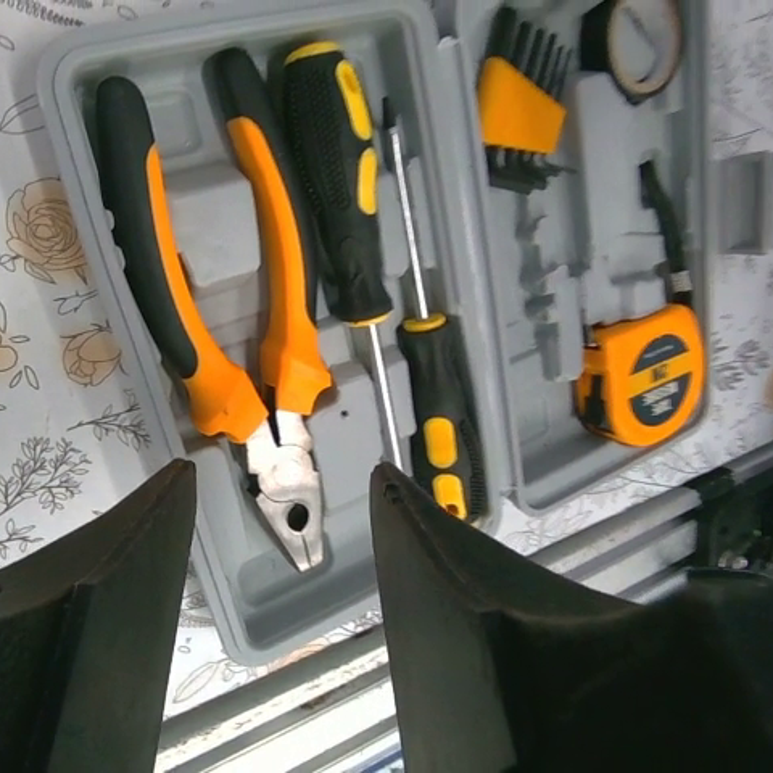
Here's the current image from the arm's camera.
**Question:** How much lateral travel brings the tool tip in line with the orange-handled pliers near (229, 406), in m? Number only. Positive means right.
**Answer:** -0.016

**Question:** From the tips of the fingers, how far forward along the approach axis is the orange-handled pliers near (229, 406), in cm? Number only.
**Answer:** 3.6

